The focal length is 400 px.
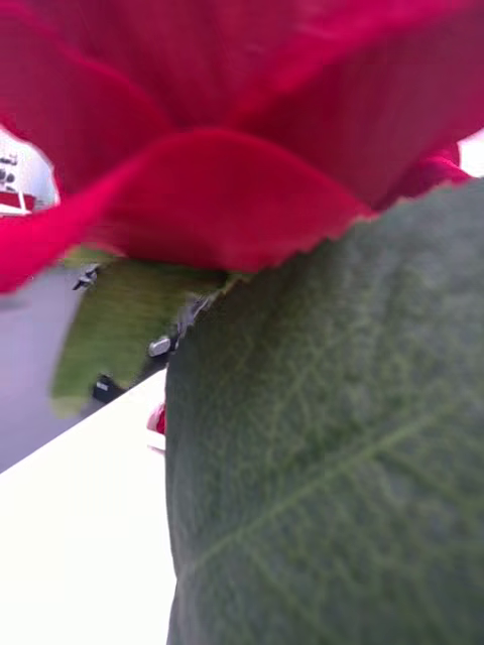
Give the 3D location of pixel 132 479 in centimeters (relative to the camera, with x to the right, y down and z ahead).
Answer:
(-18.2, 26.7, 67.1)

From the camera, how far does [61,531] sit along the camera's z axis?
1.769 feet

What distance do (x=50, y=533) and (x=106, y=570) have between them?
0.098 metres

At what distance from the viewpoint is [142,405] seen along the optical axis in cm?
90.7

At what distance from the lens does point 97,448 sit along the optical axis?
728 millimetres

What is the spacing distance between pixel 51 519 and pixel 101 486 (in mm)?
93

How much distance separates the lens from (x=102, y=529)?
0.557 metres

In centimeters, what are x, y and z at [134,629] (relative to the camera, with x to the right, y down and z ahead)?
(-11.8, 34.4, 43.8)

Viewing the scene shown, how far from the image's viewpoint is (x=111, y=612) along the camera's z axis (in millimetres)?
450

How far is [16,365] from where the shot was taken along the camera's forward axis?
248.5 centimetres

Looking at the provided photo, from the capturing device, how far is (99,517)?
57.7 cm

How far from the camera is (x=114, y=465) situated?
2.280 feet

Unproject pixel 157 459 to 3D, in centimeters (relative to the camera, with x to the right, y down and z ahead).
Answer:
(-15.2, 25.4, 73.5)

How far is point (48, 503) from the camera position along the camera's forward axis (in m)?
0.582
